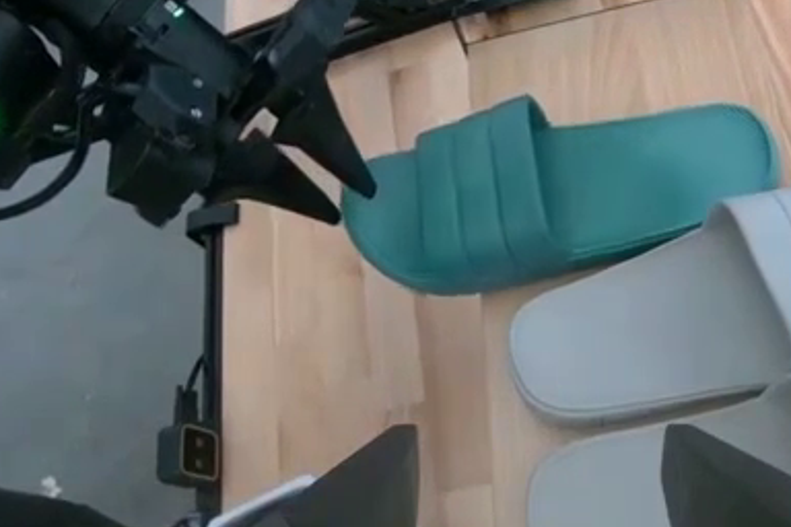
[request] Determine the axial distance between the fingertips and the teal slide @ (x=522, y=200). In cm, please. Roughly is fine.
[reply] 27 cm
